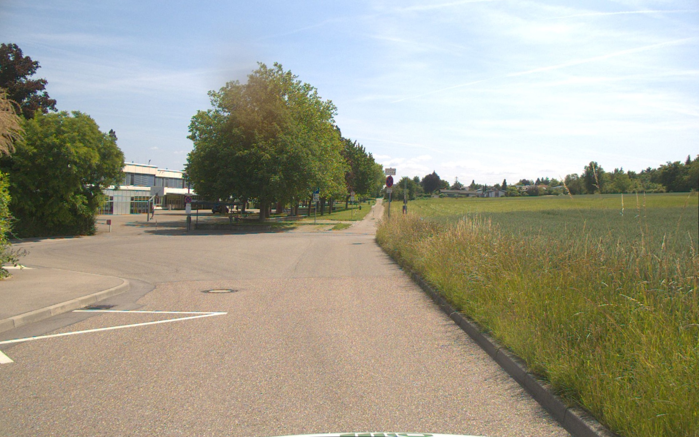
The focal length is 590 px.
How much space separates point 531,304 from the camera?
6.93 metres

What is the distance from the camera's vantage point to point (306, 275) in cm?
1537

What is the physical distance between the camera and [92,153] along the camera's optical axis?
42983 millimetres

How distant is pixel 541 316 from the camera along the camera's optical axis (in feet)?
20.8

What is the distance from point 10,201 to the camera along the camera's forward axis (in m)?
12.6

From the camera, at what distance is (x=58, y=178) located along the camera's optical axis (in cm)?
4152

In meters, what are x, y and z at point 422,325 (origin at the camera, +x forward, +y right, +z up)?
(8.44, 0.97, -1.51)

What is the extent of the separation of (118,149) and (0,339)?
143 feet

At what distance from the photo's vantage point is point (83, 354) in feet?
21.3

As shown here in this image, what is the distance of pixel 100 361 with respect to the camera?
612 centimetres

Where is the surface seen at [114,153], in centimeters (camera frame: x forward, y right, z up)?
(4633, -1897, 466)

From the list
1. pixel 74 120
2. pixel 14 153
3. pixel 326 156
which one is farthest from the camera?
pixel 326 156

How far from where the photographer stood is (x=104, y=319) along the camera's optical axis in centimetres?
865

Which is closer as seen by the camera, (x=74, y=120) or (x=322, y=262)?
(x=322, y=262)

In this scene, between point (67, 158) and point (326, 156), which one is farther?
point (326, 156)

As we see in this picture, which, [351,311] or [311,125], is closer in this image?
[351,311]

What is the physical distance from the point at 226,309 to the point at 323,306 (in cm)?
161

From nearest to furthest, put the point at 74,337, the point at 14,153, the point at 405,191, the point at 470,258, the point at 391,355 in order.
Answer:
the point at 391,355, the point at 74,337, the point at 470,258, the point at 14,153, the point at 405,191

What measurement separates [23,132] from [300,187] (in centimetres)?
3877

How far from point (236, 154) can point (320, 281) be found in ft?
123

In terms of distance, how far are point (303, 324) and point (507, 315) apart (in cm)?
293

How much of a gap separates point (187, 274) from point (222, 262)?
3.73m

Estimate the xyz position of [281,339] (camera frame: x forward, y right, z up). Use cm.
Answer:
(735, -92, -148)
